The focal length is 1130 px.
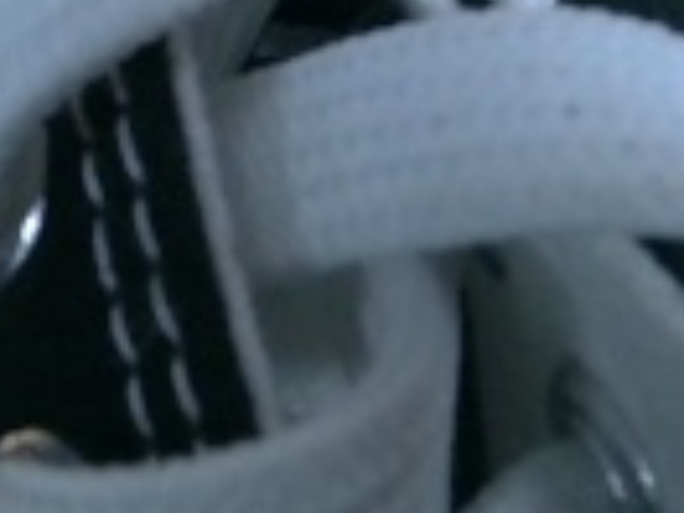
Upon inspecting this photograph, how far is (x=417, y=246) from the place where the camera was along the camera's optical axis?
0.180ft

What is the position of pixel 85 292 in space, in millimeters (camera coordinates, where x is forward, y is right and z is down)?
(54, -13, 2)

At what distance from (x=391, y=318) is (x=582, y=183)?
1.1cm

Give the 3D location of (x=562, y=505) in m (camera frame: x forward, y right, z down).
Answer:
(0.066, 0.012, 0.013)

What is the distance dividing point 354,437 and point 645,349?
0.053 feet

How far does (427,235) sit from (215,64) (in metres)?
0.013

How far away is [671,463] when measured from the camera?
0.201 feet

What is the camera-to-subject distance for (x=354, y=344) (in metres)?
0.058

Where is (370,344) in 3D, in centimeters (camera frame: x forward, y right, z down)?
(5.7, 0.1, 0.4)

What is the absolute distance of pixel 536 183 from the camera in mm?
55

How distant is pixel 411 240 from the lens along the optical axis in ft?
0.180

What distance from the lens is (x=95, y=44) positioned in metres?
0.049

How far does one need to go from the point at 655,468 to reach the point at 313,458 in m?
0.019

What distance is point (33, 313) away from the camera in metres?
0.055

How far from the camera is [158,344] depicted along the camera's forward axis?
5.3 cm

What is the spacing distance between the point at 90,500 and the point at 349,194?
0.019 m

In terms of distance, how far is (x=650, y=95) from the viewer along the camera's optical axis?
2.23 inches

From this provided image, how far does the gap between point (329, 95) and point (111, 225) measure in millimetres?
12
